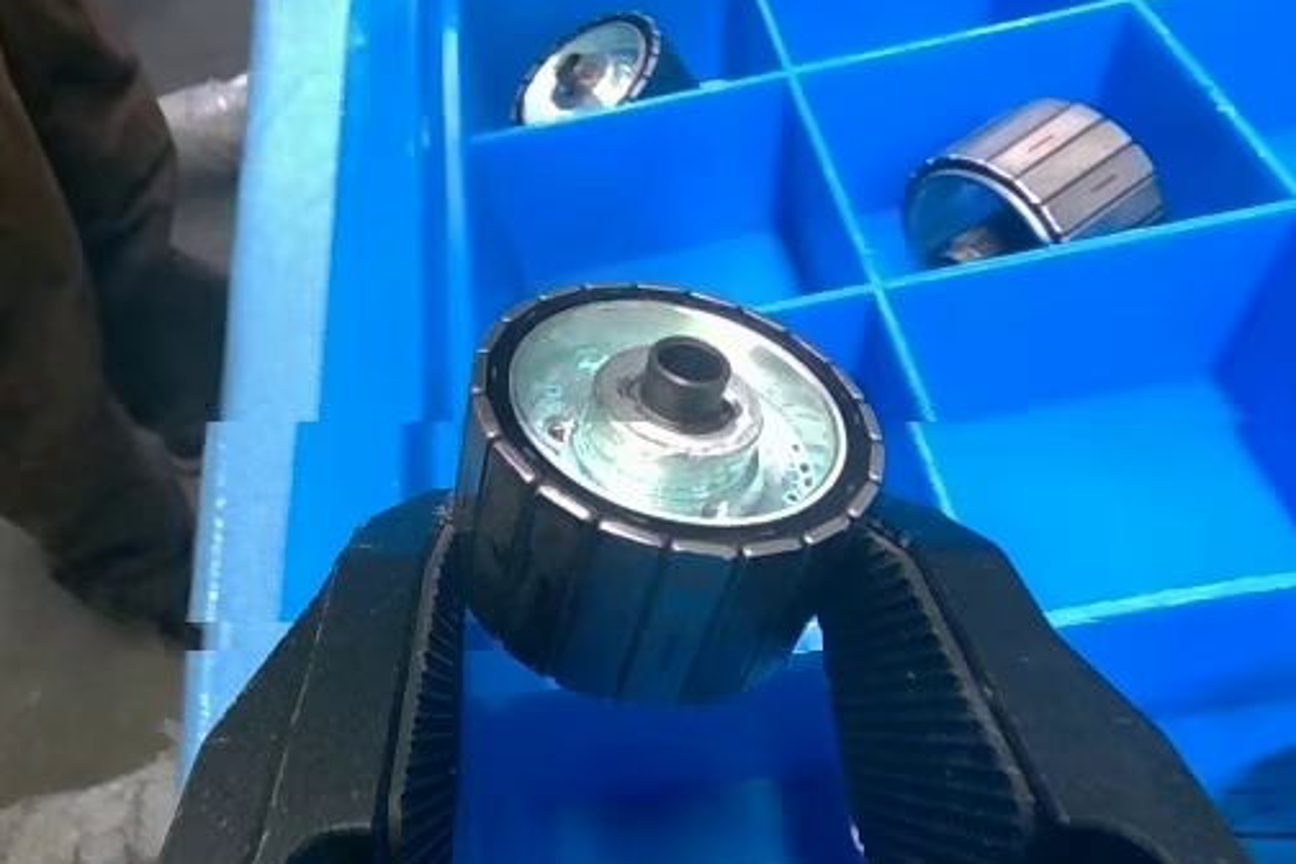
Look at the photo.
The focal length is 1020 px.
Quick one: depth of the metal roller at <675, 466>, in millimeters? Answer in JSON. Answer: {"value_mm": 82}
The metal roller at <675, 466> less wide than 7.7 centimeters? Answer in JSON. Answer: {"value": true}
